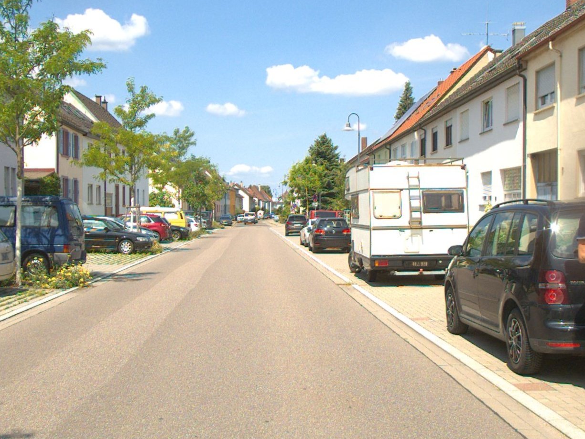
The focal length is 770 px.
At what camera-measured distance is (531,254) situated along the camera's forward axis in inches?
297

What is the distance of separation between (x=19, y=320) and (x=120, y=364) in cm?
454

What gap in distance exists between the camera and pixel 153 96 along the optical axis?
3296 centimetres

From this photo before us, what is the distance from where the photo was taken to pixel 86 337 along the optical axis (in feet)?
32.6

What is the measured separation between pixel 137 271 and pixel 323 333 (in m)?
12.8

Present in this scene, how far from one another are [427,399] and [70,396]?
3075 mm

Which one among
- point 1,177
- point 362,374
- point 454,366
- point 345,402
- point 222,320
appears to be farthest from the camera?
point 1,177

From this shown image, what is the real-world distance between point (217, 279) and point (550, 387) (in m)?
12.6

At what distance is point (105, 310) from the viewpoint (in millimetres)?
12874

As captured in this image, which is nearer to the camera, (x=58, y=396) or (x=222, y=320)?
(x=58, y=396)

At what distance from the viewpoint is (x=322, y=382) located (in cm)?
723

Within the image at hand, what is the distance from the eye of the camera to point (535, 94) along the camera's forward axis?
26.7m

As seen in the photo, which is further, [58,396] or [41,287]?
[41,287]

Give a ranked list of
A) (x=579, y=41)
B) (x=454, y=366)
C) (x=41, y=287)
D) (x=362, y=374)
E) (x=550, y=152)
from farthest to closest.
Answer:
(x=550, y=152) > (x=579, y=41) > (x=41, y=287) > (x=454, y=366) > (x=362, y=374)

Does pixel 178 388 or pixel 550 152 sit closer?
pixel 178 388

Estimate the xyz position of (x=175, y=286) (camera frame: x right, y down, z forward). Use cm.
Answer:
(-259, 142, 1705)

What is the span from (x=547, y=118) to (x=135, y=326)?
61.0ft

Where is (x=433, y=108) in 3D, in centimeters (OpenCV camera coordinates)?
(879, -661, 4859)

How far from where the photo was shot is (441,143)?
4118 centimetres

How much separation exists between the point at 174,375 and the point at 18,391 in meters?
1.42

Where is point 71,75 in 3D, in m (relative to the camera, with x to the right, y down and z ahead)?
(-5.28, -3.28, 18.31)

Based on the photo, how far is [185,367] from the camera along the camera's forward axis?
7.94m

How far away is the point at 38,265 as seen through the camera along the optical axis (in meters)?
18.5
